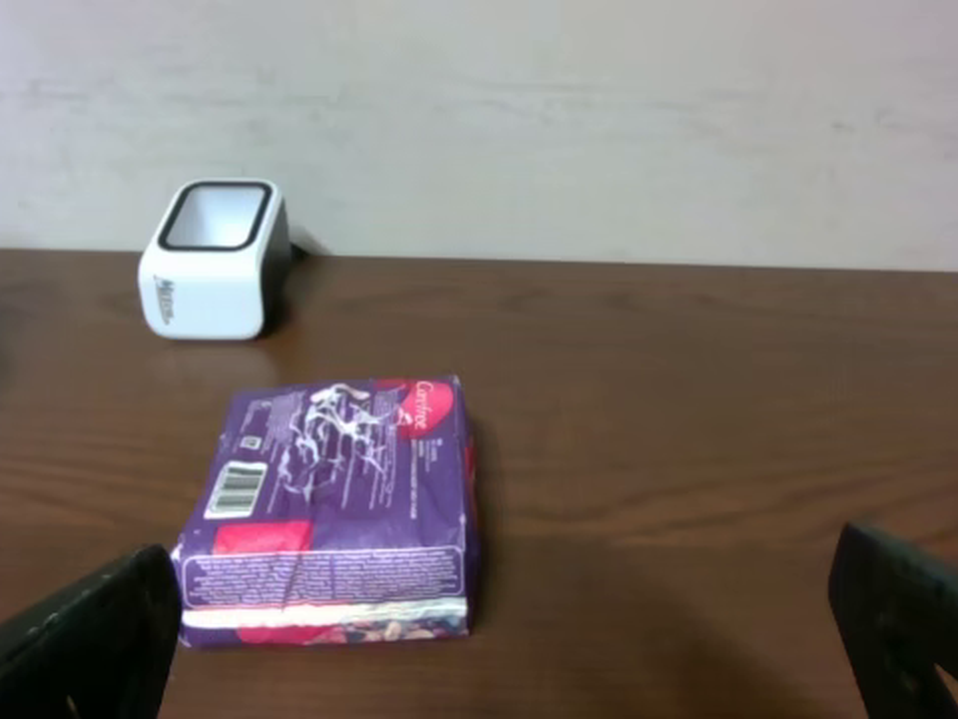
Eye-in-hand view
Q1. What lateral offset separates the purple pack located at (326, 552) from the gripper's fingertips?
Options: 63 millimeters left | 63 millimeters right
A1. 63 millimeters left

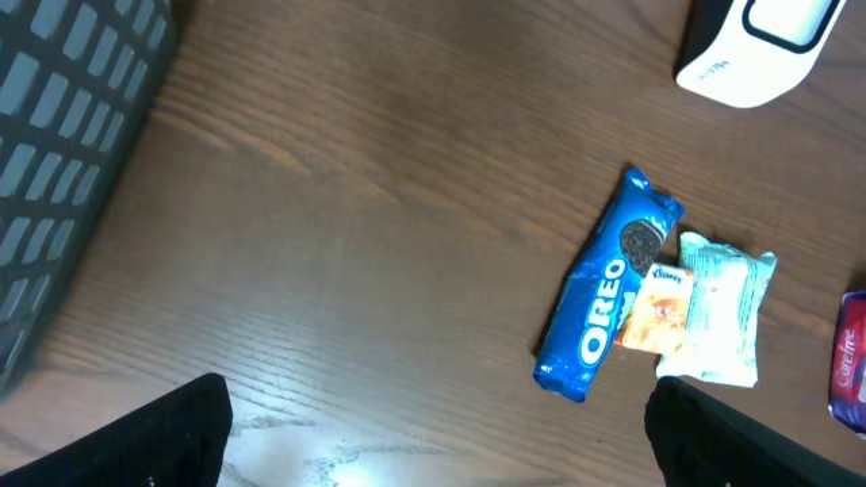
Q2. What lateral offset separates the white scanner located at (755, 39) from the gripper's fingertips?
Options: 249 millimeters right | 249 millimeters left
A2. 249 millimeters right

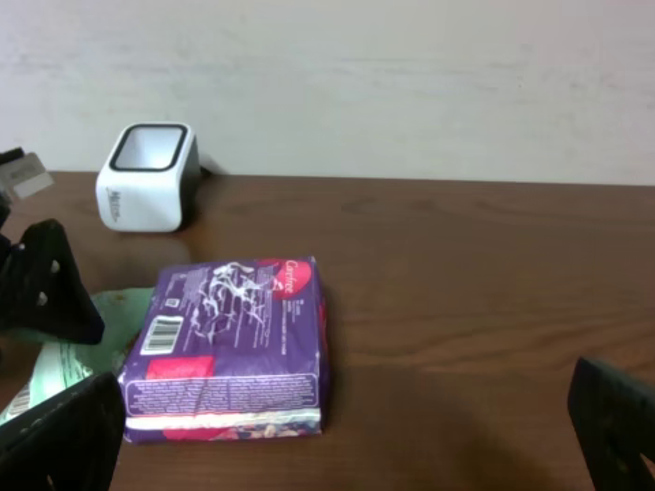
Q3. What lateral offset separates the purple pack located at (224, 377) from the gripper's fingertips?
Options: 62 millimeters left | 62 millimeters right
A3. 62 millimeters left

